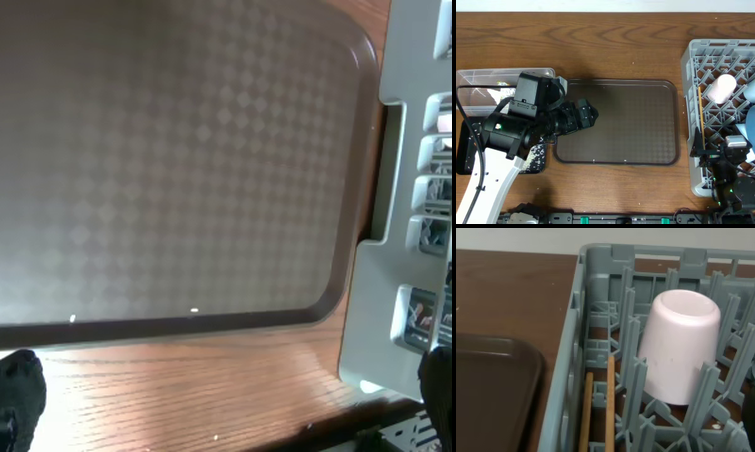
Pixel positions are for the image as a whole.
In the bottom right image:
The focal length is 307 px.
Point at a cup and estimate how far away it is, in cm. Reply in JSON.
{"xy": [680, 343], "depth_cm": 24.3}
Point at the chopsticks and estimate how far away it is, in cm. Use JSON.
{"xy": [609, 419], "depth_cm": 26.3}
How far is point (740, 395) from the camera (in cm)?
29.2
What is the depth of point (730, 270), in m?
0.40
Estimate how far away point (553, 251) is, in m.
0.60
